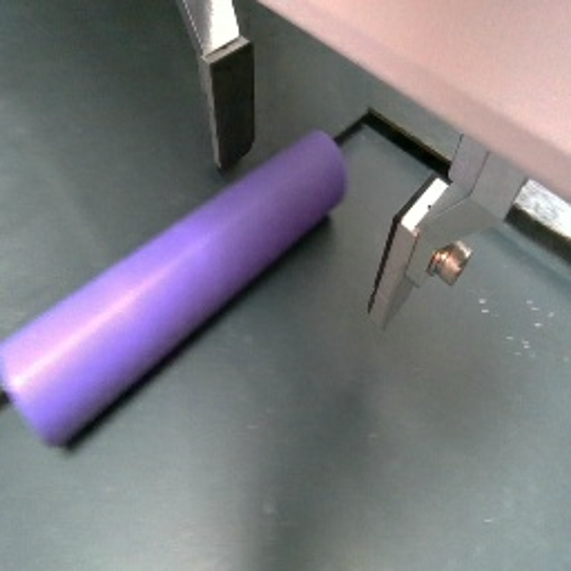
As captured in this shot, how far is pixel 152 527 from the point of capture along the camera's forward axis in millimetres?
115

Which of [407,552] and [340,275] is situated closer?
[407,552]

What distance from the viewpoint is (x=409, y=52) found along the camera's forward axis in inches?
2.38

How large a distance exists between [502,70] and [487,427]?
11.7 centimetres

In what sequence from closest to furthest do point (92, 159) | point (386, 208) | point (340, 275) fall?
point (92, 159), point (340, 275), point (386, 208)

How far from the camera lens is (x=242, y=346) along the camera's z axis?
0.494ft

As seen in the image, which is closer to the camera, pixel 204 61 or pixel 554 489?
pixel 554 489

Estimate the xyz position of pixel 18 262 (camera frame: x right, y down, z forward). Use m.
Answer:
(-0.098, -0.007, 0.131)

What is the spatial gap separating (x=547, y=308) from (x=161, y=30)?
206mm

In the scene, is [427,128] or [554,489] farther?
[427,128]

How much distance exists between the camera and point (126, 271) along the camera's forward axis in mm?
129

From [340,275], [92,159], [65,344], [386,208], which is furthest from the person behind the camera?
[386,208]

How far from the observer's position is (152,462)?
4.94 inches

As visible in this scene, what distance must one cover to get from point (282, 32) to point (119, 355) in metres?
0.15

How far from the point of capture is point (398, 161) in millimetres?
219

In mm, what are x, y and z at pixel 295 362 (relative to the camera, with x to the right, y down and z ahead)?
(7, 24, 148)

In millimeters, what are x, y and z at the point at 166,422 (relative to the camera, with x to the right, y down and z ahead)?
(-43, 39, 133)

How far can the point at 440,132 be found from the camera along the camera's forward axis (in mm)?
209

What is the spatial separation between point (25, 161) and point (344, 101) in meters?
0.17

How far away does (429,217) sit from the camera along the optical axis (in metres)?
0.11

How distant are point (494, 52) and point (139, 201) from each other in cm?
13.8

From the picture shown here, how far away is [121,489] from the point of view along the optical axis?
0.396 ft

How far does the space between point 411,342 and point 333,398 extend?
4.2cm
